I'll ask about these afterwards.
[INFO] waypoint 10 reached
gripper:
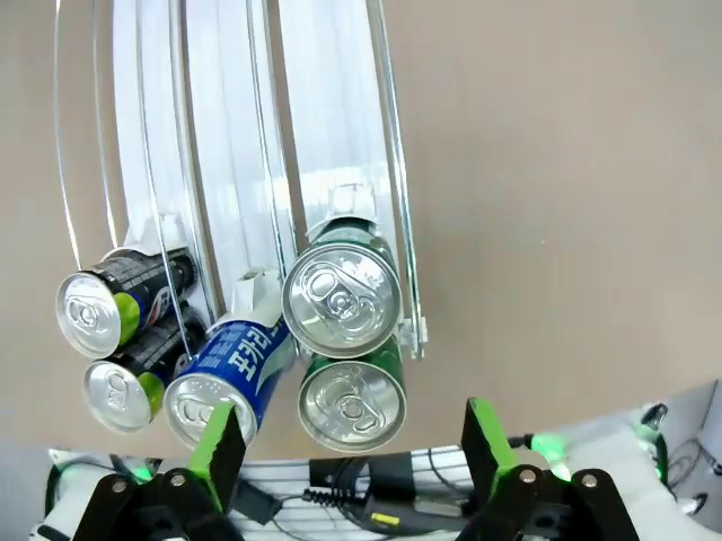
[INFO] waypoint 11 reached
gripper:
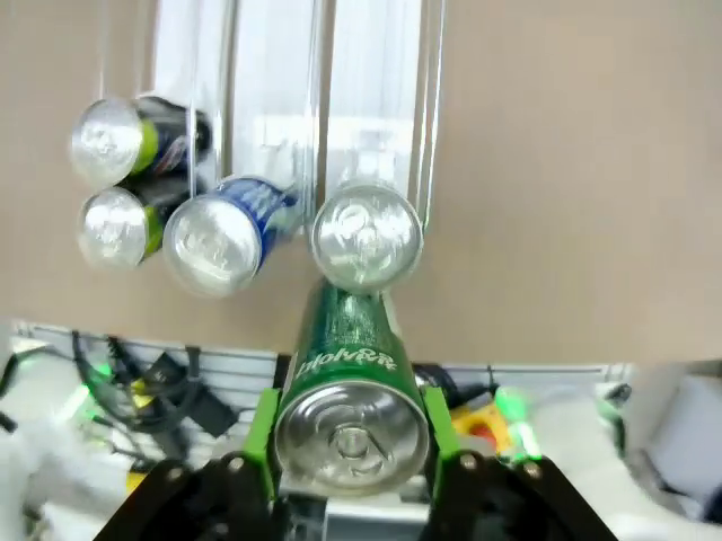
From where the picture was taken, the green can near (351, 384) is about 11 cm away.
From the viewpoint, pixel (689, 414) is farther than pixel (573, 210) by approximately 101 cm.
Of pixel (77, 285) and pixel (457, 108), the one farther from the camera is pixel (77, 285).
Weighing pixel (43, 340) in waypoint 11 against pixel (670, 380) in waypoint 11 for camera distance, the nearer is pixel (43, 340) in waypoint 11.
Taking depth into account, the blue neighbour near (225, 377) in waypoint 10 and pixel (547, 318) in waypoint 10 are 26 cm apart.
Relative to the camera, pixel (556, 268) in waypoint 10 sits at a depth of 31 cm.
